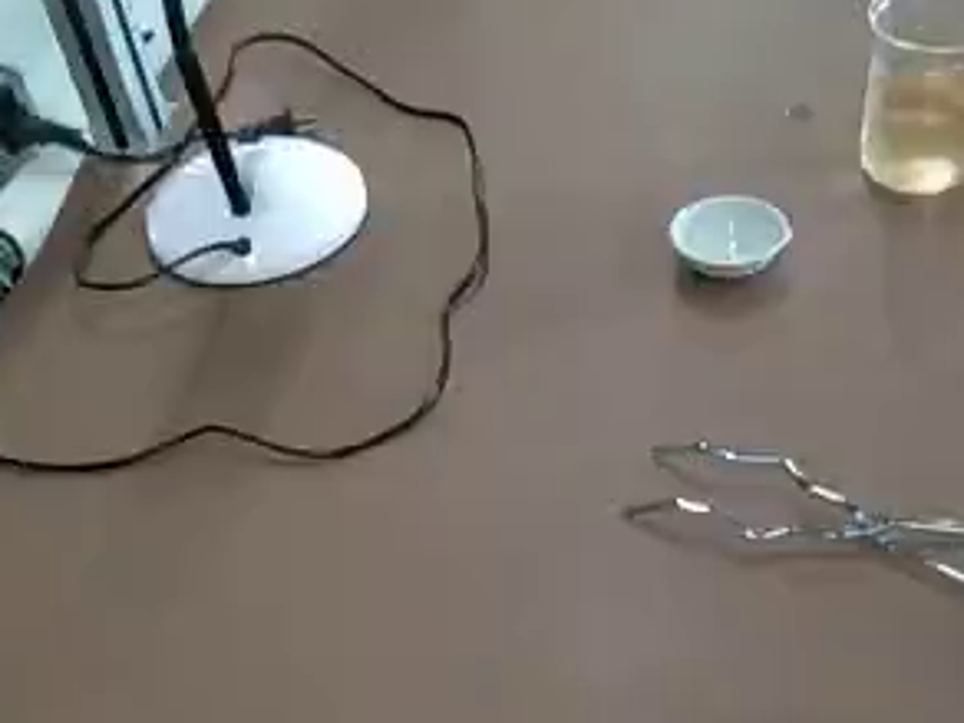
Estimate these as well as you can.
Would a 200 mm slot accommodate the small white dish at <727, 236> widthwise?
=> yes
